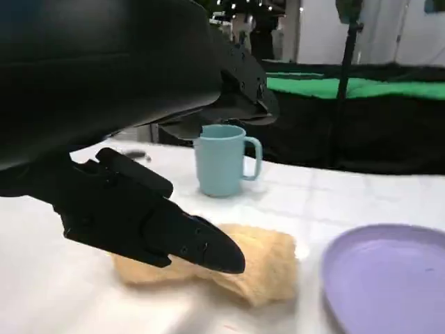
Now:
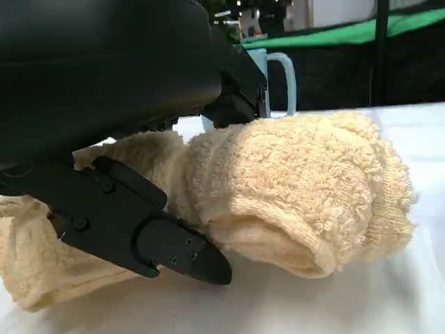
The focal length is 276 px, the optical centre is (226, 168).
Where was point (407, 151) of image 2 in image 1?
[321, 214]
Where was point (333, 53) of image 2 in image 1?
[303, 102]
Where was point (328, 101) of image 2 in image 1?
[295, 138]
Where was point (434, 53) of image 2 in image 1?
[375, 118]
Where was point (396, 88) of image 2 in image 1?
[347, 138]
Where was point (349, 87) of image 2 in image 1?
[312, 130]
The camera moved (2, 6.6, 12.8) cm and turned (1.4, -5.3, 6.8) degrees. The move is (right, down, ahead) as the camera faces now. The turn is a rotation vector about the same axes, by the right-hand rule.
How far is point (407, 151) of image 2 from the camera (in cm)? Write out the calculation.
In image 1: (321, 214)
Lens distortion: small
Without the rotation = (321, 214) rotated by (-1.4, 5.3, -6.8) degrees = (356, 209)
Parallax in y = 209 - 151 = 58 px
Pixels from centre = 209 - 168 = 41 px
Depth = (focal length · move down - pixels from centre · move ahead) / parallax = (276 · 6.6 - 41 · 12.8) / 58 = (1821.6 - 524.8) / 58 = 1296.8 / 58 = 22.4 cm
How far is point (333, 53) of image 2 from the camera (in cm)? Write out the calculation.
In image 1: (303, 102)
Lens distortion: small
Without the rotation = (303, 102) rotated by (-1.4, 5.3, -6.8) degrees = (322, 97)
Parallax in y = 97 - 53 = 44 px
Pixels from centre = 97 - 168 = -71 px
Depth = (focal length · move down - pixels from centre · move ahead) / parallax = (276 · 6.6 - (-71) · 12.8) / 44 = (1821.6 - (-908.8)) / 44 = 2730.4 / 44 = 62.1 cm
